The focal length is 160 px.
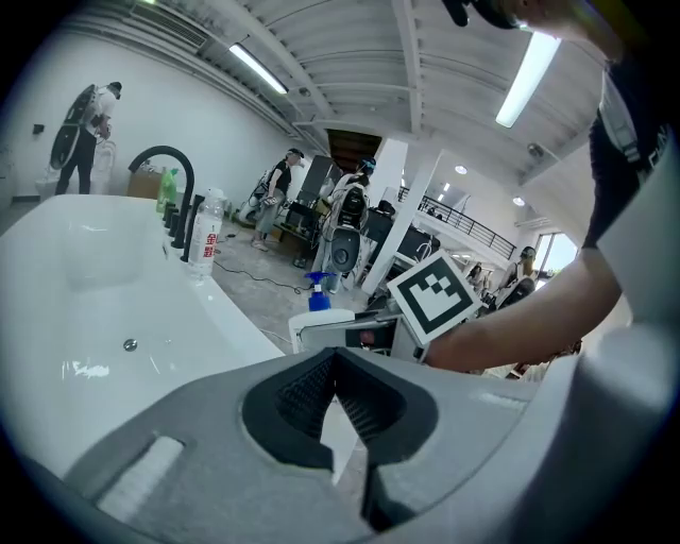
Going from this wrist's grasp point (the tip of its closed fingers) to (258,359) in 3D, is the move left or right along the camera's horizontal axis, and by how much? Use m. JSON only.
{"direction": "left", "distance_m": 0.149}

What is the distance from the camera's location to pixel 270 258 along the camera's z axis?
2241mm

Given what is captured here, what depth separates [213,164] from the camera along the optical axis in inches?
99.67

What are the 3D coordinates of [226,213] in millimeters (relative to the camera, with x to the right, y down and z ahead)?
(-2626, -1380, 3301)

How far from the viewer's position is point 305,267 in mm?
2497

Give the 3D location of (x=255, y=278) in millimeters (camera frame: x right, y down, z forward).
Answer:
(-857, 88, 1596)

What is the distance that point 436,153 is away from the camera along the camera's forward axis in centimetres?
198.9

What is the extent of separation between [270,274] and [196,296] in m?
1.590

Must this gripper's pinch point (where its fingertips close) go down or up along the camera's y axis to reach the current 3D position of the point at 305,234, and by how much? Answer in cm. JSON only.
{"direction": "up", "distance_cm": 73.6}

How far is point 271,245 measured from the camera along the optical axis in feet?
9.057

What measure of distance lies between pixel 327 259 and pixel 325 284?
44.5 centimetres

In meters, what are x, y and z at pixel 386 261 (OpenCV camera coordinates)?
(0.782, -0.138, 2.483)

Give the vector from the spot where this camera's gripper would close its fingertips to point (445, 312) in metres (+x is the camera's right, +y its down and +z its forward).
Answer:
(0.089, -0.016, 0.015)

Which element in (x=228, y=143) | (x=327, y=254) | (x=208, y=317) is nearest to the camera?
(x=208, y=317)

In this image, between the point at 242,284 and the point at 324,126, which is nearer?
the point at 242,284

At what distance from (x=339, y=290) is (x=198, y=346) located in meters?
2.066

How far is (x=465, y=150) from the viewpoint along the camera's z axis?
1.781m

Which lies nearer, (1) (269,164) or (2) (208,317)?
(2) (208,317)

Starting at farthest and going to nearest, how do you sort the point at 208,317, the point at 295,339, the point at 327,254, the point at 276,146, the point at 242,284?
the point at 276,146
the point at 327,254
the point at 242,284
the point at 208,317
the point at 295,339

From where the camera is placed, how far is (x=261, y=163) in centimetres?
351.3

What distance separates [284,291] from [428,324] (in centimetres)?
163.6

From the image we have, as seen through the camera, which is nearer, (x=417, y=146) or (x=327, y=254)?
(x=327, y=254)

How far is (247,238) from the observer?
101.82 inches

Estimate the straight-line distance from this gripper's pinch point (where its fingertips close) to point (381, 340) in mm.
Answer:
64

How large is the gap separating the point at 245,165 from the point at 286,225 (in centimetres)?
207.7

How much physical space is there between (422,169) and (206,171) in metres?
4.115

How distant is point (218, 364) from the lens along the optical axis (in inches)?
8.08
